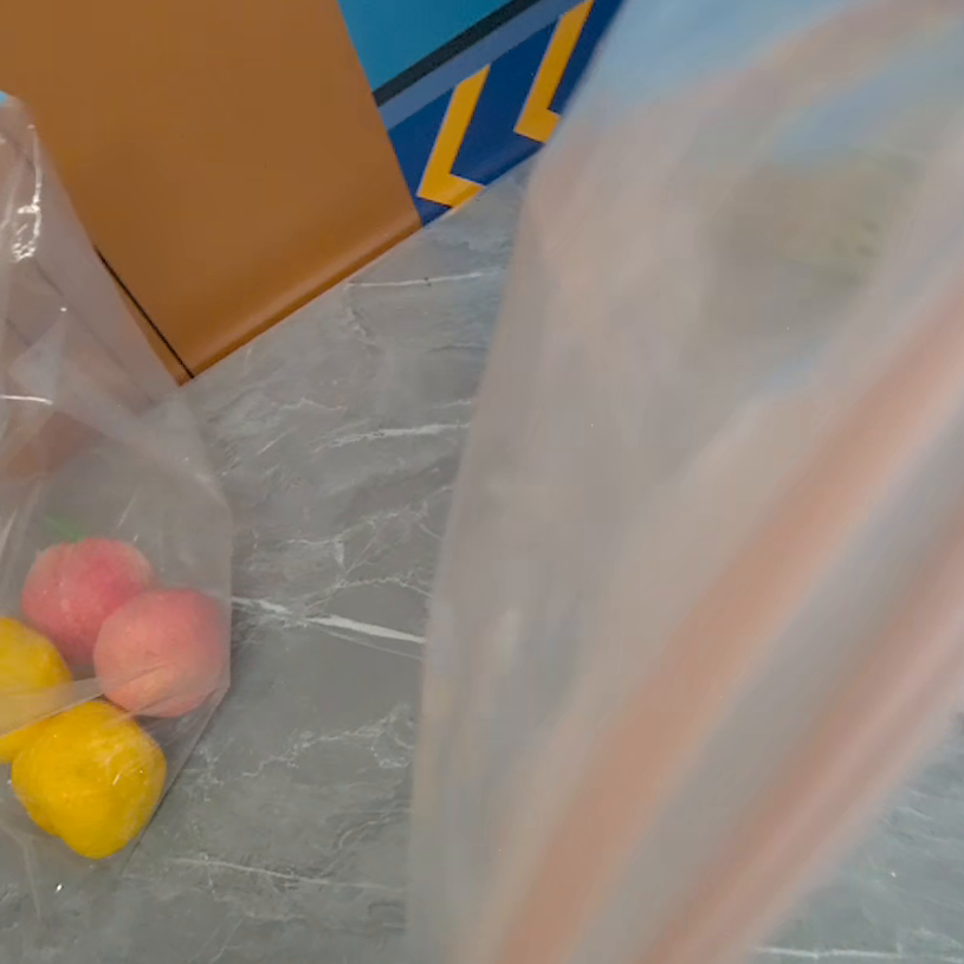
Q1. For grasp planning: is the width of the yellow fruit seen at (88, 774) more than 3 centimetres?
A1. Yes

Q2. To be centred horizontally in the shot, must the yellow fruit seen at (88, 774) move to the right or to the left?
A2. right

